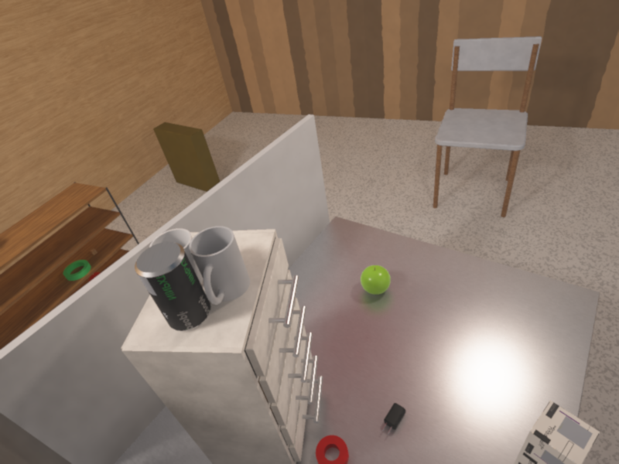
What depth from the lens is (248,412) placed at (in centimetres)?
64.5

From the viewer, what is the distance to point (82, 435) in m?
0.82

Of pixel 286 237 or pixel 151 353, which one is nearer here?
pixel 151 353

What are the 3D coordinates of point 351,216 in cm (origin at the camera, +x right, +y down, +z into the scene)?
(26.5, -10.0, 246.3)

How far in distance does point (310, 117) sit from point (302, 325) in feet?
2.34

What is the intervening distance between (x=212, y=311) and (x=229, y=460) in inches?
16.15

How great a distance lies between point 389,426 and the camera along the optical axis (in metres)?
0.83

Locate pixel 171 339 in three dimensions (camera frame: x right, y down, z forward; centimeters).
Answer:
(-19.8, 15.4, 56.2)

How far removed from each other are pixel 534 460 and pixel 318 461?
38.9cm

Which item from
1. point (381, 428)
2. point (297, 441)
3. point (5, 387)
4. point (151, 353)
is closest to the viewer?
point (151, 353)

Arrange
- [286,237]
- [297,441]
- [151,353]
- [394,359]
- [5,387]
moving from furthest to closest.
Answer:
[286,237]
[394,359]
[297,441]
[5,387]
[151,353]

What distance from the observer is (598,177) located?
2.39 meters

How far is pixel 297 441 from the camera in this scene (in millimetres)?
778

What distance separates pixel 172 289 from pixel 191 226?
1.381ft

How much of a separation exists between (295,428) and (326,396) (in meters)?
0.16

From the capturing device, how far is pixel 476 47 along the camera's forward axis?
2104 millimetres

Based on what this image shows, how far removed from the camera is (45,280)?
175.4cm

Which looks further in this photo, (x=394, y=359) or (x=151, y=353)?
(x=394, y=359)

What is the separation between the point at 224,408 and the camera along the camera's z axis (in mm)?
646

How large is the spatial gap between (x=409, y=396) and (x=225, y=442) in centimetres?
40.8

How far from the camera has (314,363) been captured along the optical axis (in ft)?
2.71

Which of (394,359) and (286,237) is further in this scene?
(286,237)

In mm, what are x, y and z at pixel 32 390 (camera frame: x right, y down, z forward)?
(-498, 286, 706)
